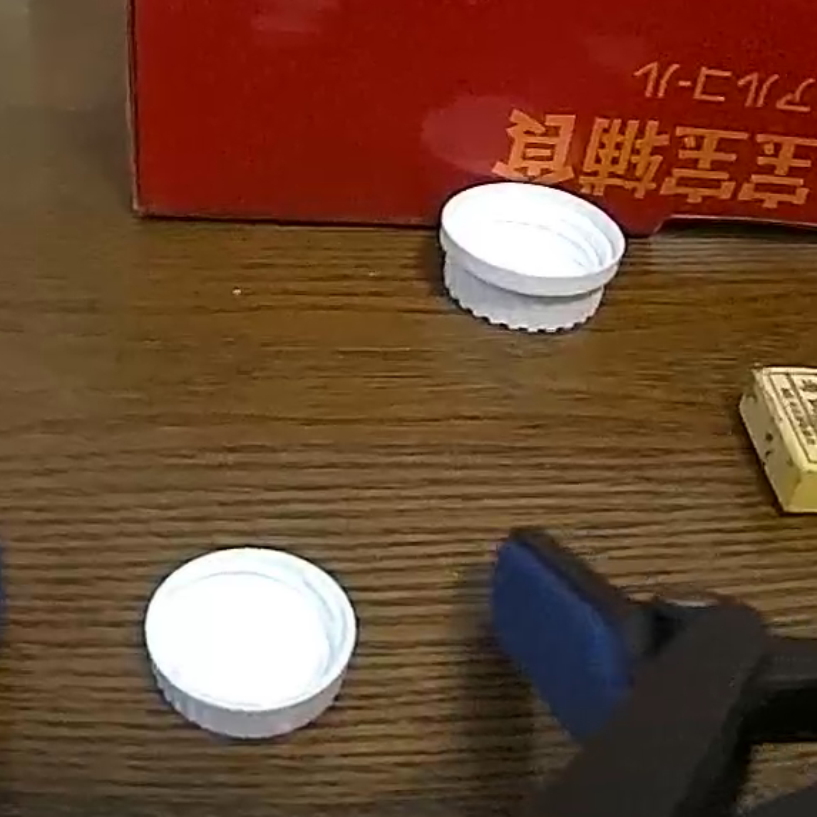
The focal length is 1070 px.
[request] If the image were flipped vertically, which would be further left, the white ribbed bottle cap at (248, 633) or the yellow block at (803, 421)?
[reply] The white ribbed bottle cap
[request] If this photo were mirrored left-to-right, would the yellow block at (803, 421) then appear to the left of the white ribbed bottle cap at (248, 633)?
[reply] Yes
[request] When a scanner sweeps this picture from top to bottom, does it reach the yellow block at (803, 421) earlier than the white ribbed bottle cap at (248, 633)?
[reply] Yes
